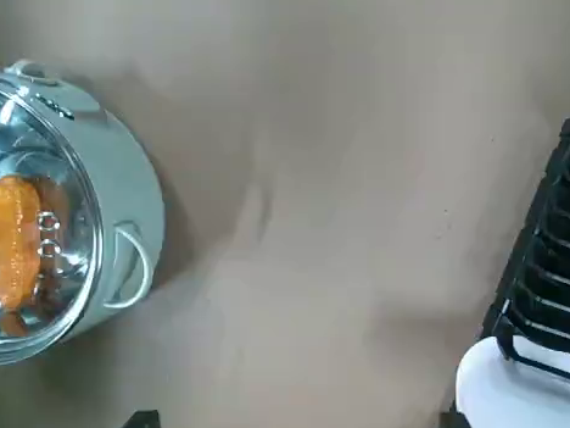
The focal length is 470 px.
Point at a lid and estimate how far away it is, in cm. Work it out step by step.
Location: (17, 205)
Opposite edges: (19, 90), (19, 359)
Apparent span = 359 - 90 = 269 px
Physical span: about 22.5 cm
Depth = focal length * physical span / apparent span = 470 * 22.5 / 269 = 39.3 cm
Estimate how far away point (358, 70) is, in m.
0.46
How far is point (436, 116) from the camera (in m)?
0.46
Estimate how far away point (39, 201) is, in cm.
45.5
